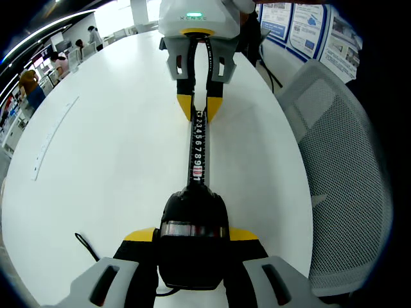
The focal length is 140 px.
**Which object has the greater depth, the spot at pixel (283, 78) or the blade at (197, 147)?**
the spot at pixel (283, 78)

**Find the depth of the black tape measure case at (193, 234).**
about 7.2 centimeters

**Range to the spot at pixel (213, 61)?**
about 13.1 centimeters

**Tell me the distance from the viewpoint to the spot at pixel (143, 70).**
about 31.9 centimeters

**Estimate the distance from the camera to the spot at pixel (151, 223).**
about 14.2 centimeters

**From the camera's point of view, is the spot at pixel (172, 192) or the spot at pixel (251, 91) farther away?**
the spot at pixel (251, 91)

